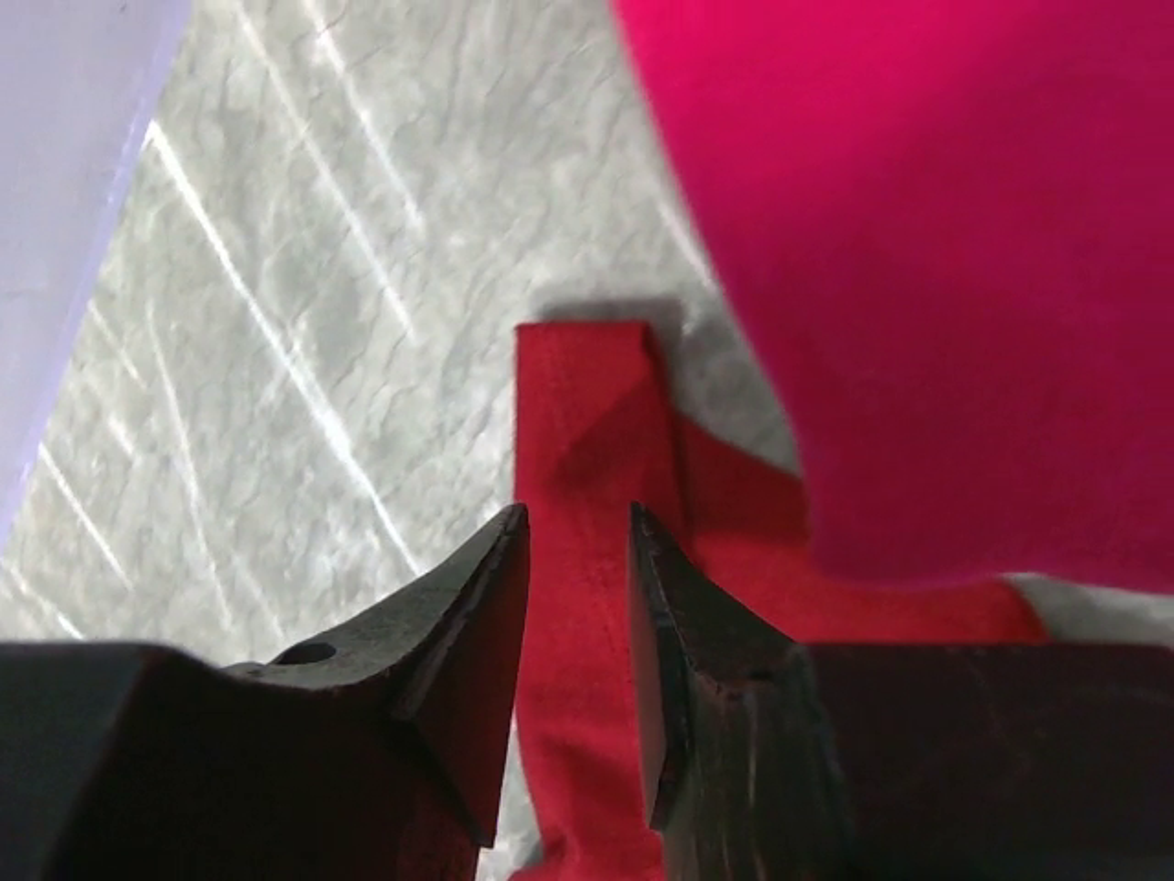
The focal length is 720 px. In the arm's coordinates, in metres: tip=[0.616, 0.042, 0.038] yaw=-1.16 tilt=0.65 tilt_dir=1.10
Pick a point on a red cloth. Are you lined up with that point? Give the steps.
Red cloth: at (606, 445)
Where the gripper would land, going straight down: (602, 502)
Error right in the picture ~ 0.001 m
Error up in the picture ~ 0.014 m
Picture right, in the arm's axes = (cos(yaw), sin(yaw)) = (cos(-1.16), sin(-1.16)) = (0.399, -0.917)
Picture up, in the arm's axes = (-sin(yaw), cos(yaw)) = (0.917, 0.399)
Move = error right * picture right + error up * picture up = 0.001 * (0.399, -0.917) + 0.014 * (0.917, 0.399) = (0.013, 0.005) m
Goal = tip + move = (0.616, 0.042) + (0.013, 0.005) = (0.629, 0.047) m
Length of the move = sqrt(0.013**2 + 0.005**2) = 0.014 m
Lined up (within 0.02 m)? 0.014 < 0.02, so yes
